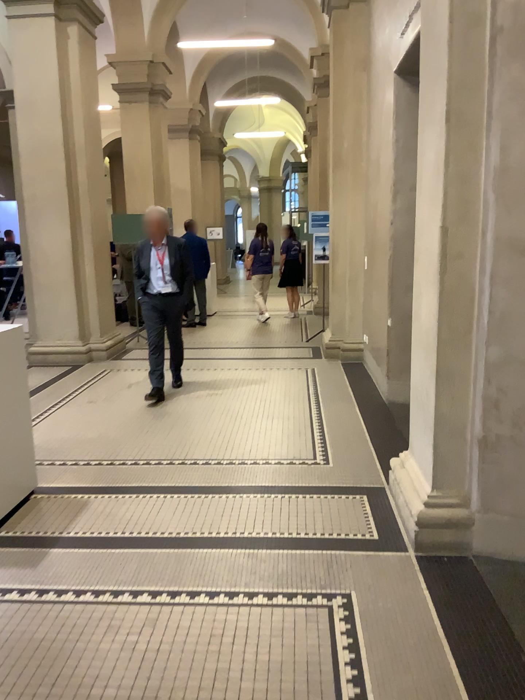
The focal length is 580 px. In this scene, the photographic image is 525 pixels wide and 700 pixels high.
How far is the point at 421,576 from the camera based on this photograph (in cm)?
249

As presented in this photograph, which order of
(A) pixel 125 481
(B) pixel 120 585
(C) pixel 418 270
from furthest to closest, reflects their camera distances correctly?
(A) pixel 125 481
(C) pixel 418 270
(B) pixel 120 585

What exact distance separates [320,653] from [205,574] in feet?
2.24

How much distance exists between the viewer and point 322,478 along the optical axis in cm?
353

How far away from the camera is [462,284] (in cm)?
256

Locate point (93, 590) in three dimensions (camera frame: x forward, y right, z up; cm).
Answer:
(243, -70, -103)

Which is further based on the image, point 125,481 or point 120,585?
point 125,481

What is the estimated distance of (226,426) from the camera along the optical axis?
4562mm

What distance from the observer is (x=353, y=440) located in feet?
13.6

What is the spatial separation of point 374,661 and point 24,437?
7.12 feet

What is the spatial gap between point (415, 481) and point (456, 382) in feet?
2.04

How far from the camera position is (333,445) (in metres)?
4.07

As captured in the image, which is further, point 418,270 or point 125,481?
point 125,481

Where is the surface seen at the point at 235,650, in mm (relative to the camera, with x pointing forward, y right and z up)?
(2080, -94, -1100)

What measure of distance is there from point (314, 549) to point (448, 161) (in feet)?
6.03

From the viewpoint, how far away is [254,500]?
3.26 m

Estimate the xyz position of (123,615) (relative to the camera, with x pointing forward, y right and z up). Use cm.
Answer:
(228, -54, -107)

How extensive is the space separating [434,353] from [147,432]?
255 cm

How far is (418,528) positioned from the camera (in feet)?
8.96

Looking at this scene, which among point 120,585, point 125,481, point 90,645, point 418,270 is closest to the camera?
point 90,645

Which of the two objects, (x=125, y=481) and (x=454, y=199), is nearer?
(x=454, y=199)

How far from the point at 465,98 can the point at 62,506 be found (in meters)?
2.83

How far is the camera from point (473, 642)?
2086 millimetres
